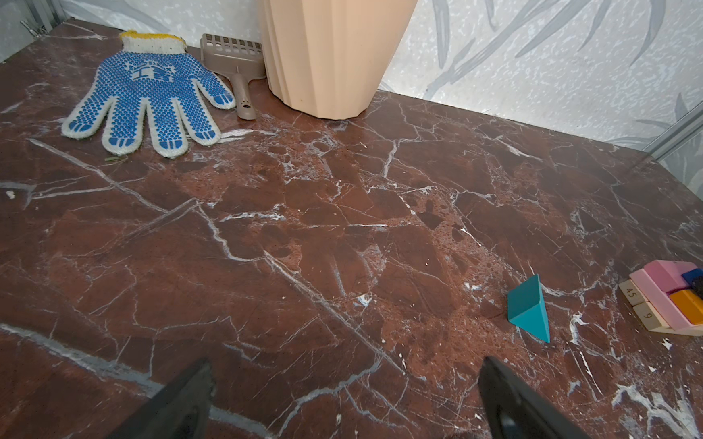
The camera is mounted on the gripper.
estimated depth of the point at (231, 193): 255 millimetres
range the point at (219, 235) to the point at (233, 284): 45 millimetres
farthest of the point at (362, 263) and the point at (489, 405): The point at (362, 263)
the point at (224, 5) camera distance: 398 millimetres
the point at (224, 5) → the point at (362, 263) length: 419 millimetres
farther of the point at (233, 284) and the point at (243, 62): The point at (243, 62)
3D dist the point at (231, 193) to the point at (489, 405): 243 millimetres
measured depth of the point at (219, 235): 226 millimetres
